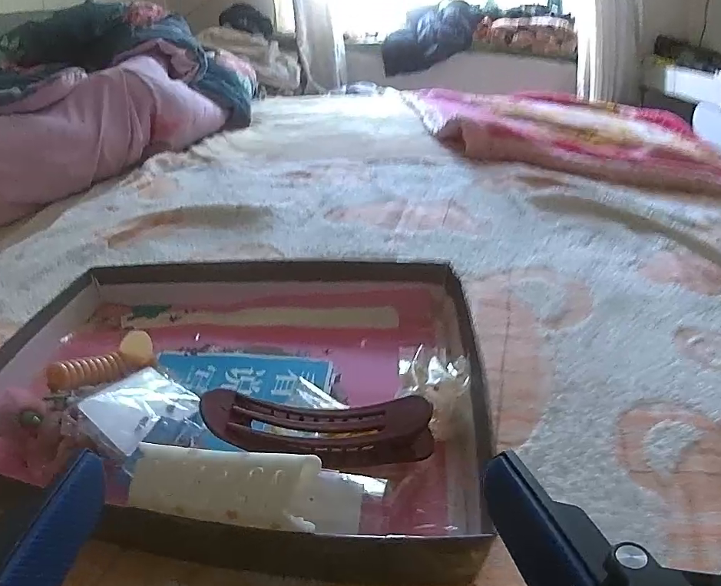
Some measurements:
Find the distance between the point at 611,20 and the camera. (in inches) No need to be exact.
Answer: 82 in
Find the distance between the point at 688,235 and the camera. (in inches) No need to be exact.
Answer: 18 in
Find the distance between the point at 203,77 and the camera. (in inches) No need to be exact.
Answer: 43 in
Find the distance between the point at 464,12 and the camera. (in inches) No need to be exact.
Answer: 95 in
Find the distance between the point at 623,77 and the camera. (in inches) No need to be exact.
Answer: 88 in
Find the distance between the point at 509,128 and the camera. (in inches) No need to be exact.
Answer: 28 in
